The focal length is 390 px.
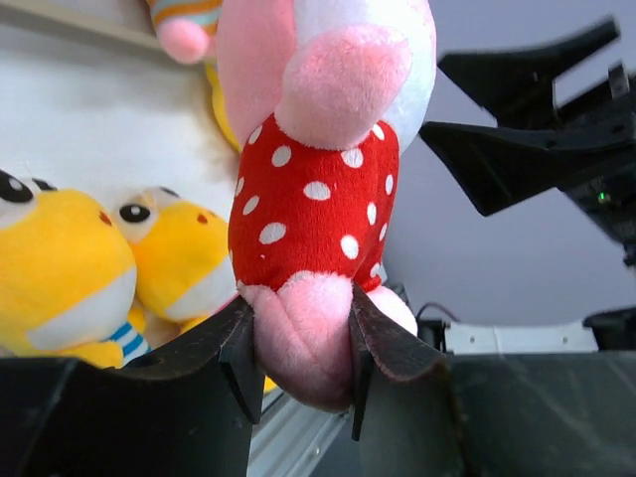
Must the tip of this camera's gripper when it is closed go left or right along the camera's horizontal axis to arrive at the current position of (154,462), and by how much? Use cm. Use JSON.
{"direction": "left", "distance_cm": 1.7}

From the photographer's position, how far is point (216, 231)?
1.108ft

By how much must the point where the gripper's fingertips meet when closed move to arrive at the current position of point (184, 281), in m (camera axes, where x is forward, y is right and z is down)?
(0.159, -0.103, 0.014)

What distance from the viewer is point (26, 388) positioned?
3.3cm

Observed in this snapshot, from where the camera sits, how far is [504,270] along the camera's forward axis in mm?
788

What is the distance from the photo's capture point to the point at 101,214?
0.247m

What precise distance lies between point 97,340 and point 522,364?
0.251 m

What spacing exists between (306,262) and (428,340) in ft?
1.583

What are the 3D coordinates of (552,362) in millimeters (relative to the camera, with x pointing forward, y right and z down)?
(34, 20, 10)

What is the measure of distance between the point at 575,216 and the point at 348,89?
765 millimetres

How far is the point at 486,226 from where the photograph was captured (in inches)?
30.94

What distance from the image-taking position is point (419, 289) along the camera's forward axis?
0.875m

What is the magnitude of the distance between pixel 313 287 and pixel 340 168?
0.038 metres

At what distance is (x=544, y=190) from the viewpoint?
0.248 metres

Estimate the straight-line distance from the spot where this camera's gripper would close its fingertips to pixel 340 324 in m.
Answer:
0.042

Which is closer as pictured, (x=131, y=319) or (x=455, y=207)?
(x=131, y=319)

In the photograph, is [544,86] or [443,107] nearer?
[544,86]

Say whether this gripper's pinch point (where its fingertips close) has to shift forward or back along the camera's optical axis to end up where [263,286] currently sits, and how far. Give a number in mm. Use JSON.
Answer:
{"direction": "back", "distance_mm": 35}

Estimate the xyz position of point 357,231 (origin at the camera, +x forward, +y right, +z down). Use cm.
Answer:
(11.9, 1.1, -0.4)

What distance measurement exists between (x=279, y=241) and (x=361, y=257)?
2.6 centimetres

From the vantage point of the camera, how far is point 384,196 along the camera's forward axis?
0.440 ft

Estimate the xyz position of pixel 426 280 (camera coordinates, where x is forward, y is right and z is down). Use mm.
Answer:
(864, 236, 81)

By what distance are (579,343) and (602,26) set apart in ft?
1.295

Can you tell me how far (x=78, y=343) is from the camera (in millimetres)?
220

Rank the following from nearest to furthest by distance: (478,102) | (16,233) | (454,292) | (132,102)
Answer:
(16,233)
(478,102)
(132,102)
(454,292)

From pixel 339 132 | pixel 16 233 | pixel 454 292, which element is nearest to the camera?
pixel 339 132
